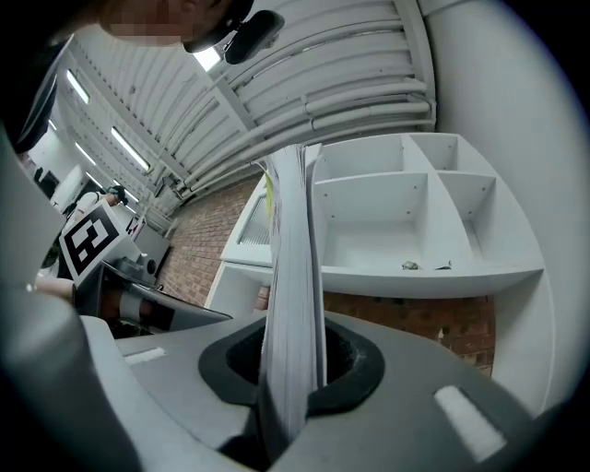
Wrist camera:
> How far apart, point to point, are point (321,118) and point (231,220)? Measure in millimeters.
1242 mm.
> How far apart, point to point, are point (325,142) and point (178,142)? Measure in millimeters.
2506 mm.
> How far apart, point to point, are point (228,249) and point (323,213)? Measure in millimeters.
416 mm.
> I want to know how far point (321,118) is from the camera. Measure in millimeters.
994 mm.
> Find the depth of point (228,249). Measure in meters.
0.481 m.
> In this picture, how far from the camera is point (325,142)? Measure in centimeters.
117.6 cm.
